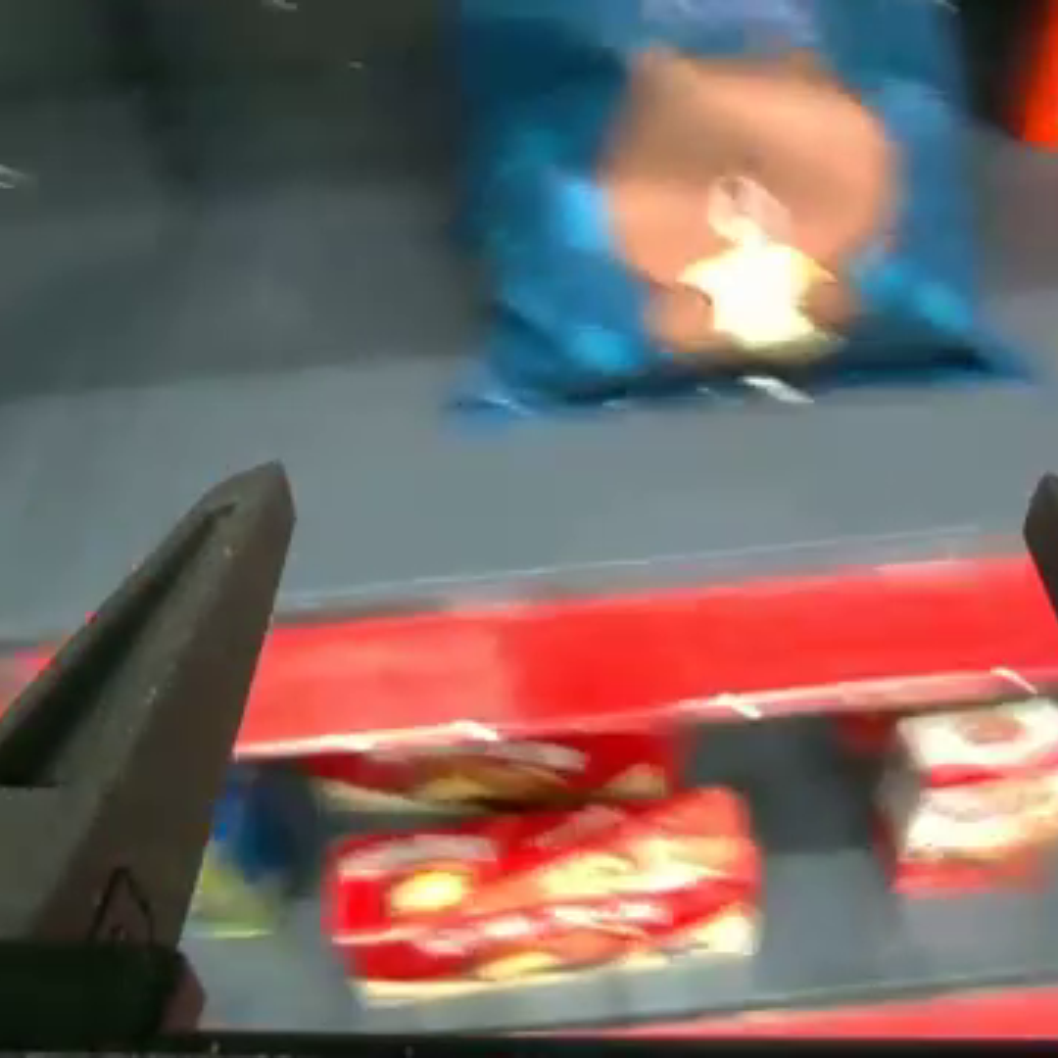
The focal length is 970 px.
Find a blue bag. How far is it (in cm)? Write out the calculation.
Pixel: (724, 207)
Edge pixels: (465, 206), (968, 198)
Span in the image = sqrt((968 - 465)^2 + (206 - 198)^2) = 503 px
Actual span: about 17.2 cm
Depth = focal length * actual span / span in the image = 970 * 17.2 / 503 = 33.2 cm
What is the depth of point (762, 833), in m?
0.671
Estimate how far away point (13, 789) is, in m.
0.076
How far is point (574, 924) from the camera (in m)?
0.566
